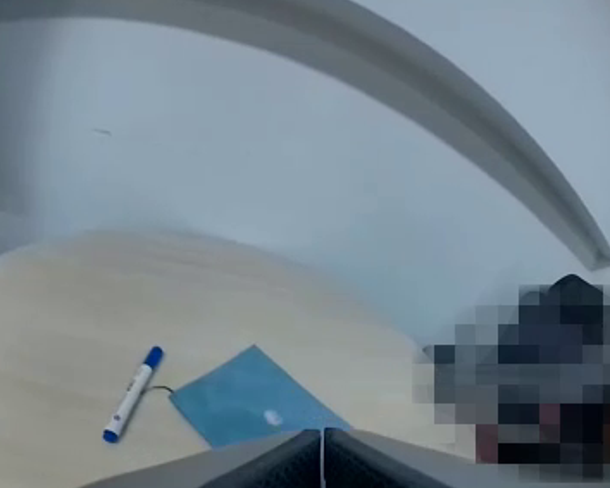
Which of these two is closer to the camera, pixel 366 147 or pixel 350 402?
pixel 350 402

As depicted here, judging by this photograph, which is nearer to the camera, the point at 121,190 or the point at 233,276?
the point at 233,276

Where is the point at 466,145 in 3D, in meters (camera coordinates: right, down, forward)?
(0.590, -0.394, 0.886)

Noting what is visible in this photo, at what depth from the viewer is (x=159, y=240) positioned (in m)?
0.68

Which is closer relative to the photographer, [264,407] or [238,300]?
[264,407]

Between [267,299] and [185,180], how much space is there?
0.47 metres

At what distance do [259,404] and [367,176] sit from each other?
773 millimetres

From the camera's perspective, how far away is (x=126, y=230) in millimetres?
791

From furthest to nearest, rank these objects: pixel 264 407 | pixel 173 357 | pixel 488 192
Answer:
1. pixel 488 192
2. pixel 173 357
3. pixel 264 407

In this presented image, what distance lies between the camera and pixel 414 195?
3.010 feet

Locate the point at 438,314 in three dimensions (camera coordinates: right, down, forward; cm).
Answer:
(64.6, 32.1, 112.7)

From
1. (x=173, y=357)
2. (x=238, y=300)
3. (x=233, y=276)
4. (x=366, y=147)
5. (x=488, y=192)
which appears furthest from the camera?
(x=488, y=192)

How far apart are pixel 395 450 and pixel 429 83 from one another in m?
1.03

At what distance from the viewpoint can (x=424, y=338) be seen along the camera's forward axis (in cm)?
116.7

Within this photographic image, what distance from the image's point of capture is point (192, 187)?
0.79m

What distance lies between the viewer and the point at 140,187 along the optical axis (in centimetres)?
76.2

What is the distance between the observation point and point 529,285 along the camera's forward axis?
3.906 ft

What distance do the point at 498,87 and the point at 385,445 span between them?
1.02 meters

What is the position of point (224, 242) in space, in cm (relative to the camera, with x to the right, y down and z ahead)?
(-25.5, -1.0, 82.7)

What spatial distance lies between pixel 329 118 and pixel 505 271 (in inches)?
43.79

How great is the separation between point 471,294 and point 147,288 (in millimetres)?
1314

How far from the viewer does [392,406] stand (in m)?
0.37

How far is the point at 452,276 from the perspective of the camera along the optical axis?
3.504ft
